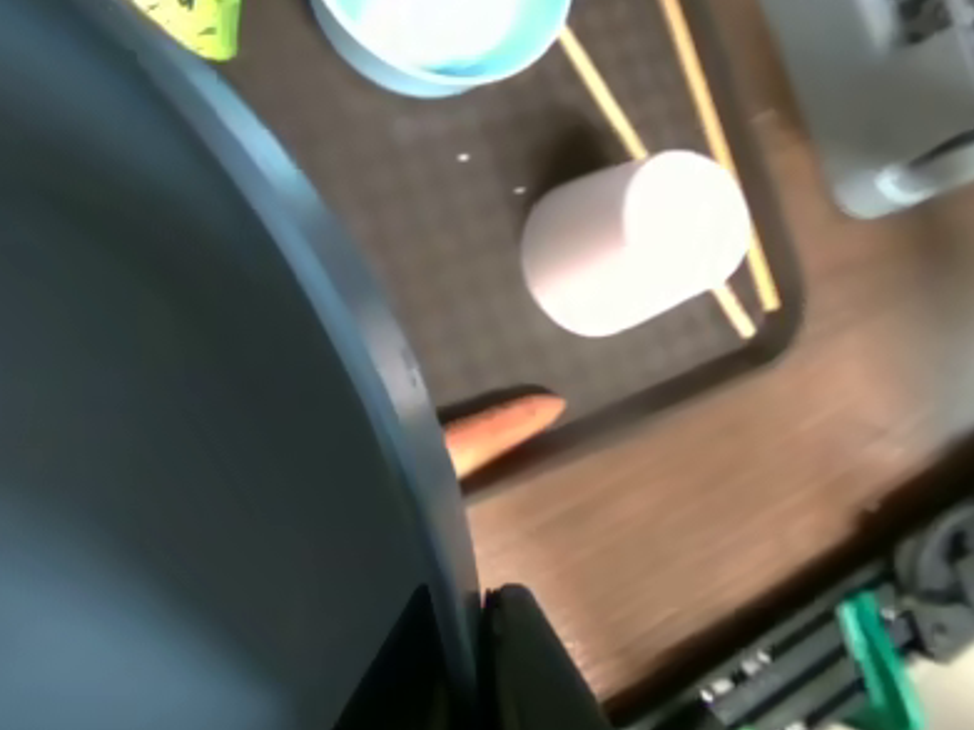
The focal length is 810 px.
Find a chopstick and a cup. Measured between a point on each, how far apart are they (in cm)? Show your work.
Chopstick: at (701, 88), depth ≈ 43.6 cm
Cup: at (636, 235), depth ≈ 31.8 cm
Gap in the image plane ≈ 11.3 cm
Depth gap = 43.6 - 31.8 = 11.8 cm
Distance = sqrt(gap in the image plane^2 + depth gap^2) = sqrt(11.3^2 + 11.8^2) = 16.3 cm
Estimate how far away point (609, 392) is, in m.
0.398
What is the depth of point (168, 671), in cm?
13.2
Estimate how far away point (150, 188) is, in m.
0.107
